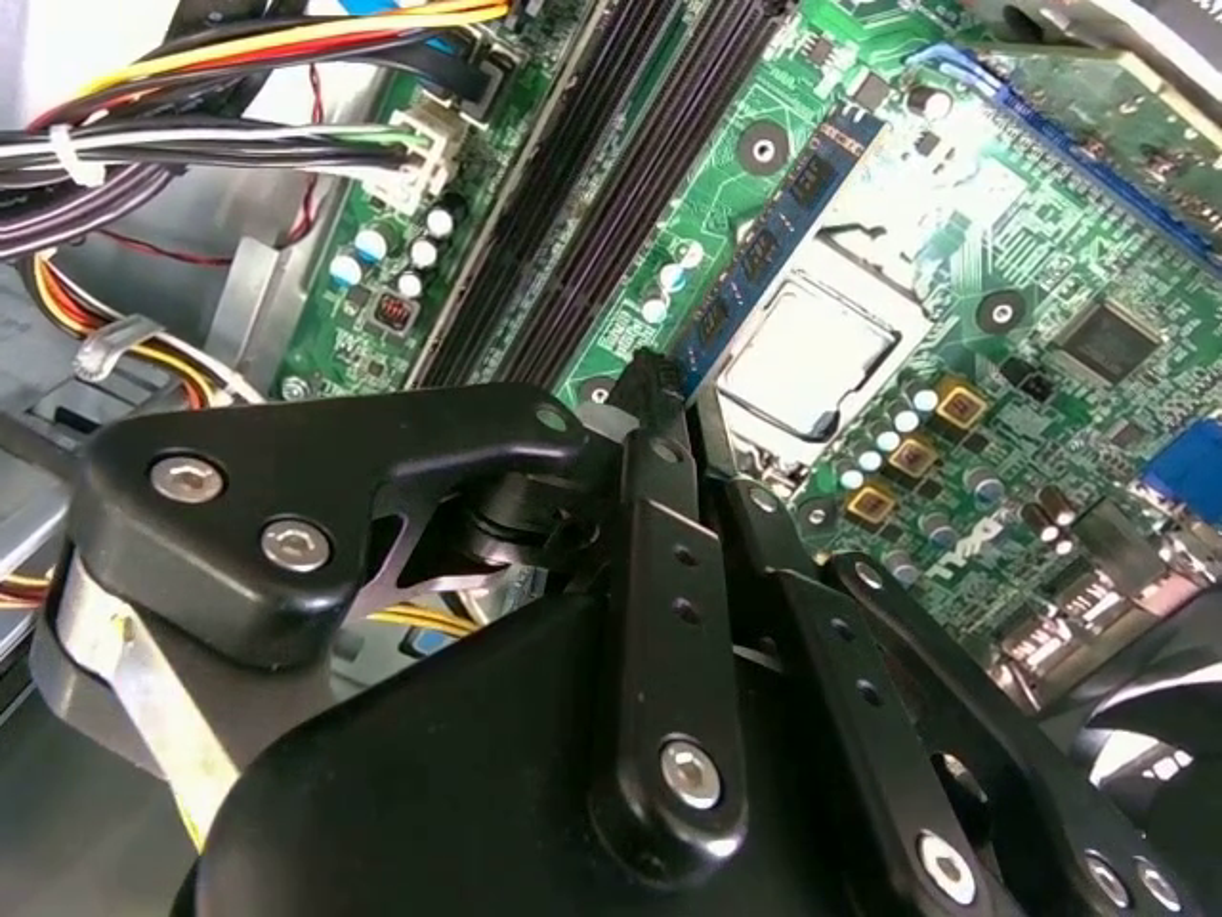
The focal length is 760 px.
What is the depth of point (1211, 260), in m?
0.180
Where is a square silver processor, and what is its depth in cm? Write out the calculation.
Position in the image: (837, 329)
Edge pixels: (754, 450), (876, 271)
Size in the image = √((876 - 754)² + (450 - 271)²) = 217 px
True size ≈ 5.6 cm
Depth = focal length × true size / size in the image = 760 × 5.6 / 217 = 19.6 cm
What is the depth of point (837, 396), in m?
0.202
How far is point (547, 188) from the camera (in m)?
0.177
